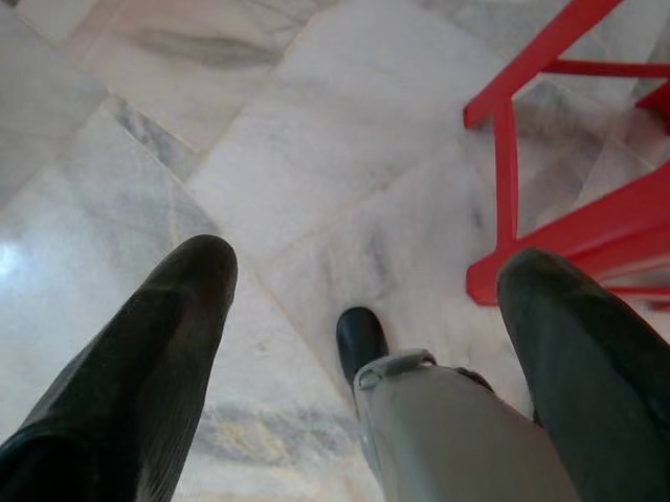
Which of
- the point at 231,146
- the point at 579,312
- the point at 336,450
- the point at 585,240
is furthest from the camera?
the point at 231,146

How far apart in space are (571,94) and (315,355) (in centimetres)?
60.9

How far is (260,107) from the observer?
699 mm

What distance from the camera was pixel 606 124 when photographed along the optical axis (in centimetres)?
71.5

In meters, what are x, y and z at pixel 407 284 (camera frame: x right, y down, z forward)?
(0.111, 0.057, 0.653)

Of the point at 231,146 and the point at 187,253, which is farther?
the point at 231,146

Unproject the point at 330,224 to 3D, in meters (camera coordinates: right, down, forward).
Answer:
(-0.008, -0.037, 0.666)

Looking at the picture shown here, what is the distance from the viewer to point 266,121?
694 mm

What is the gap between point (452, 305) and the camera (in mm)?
649

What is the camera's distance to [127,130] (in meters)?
0.69

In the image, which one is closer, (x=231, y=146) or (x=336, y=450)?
(x=336, y=450)

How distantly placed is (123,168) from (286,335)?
368 mm

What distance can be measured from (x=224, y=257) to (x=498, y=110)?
0.58m

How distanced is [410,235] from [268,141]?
10.75 inches

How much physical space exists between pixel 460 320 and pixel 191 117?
533mm

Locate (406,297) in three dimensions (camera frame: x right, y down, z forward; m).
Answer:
(0.108, 0.075, 0.649)

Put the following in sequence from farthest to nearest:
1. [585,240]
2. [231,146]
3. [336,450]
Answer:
[231,146], [336,450], [585,240]

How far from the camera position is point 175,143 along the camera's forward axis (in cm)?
68.2

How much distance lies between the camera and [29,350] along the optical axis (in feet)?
2.06

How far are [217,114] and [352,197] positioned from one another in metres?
0.26

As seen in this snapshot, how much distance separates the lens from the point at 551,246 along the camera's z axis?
45.1cm

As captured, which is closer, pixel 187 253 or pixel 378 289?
pixel 187 253

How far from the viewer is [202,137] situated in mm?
686
